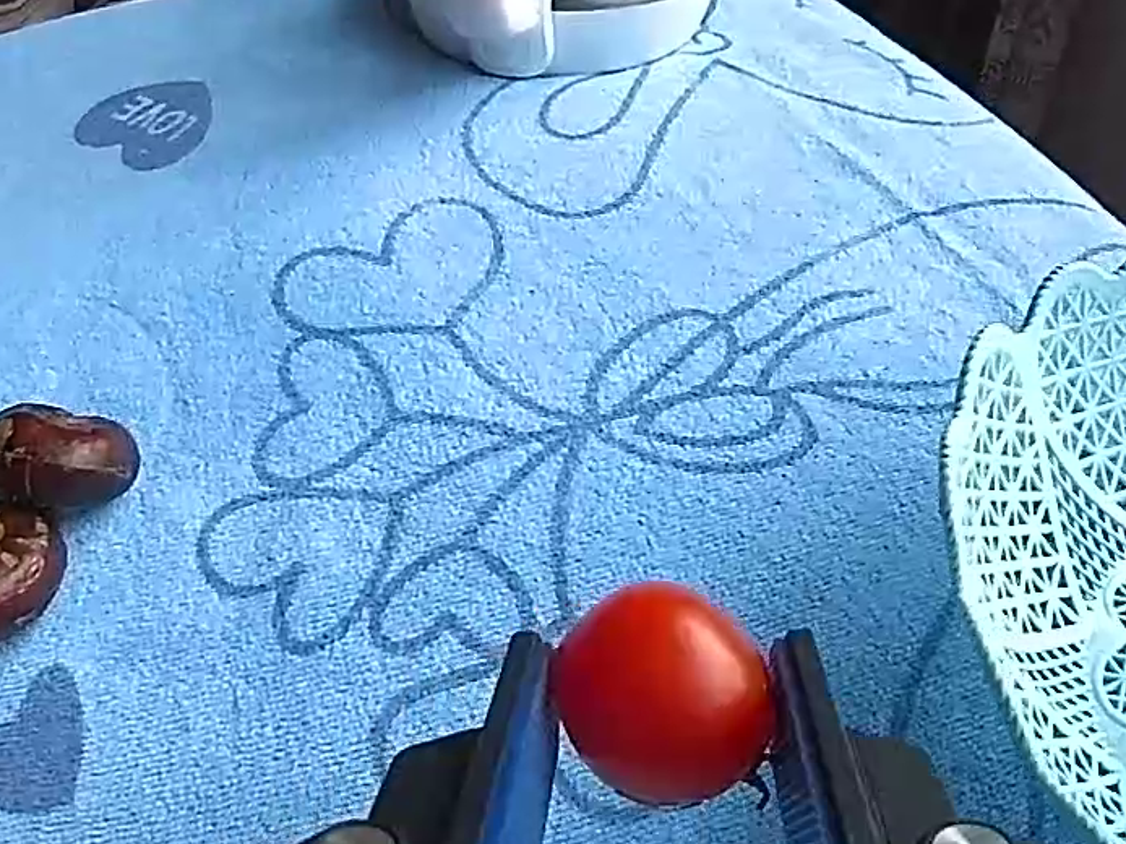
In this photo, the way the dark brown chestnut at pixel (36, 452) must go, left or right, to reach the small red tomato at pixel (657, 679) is right.
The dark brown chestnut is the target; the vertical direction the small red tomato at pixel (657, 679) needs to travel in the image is up.
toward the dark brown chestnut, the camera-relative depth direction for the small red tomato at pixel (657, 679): farther
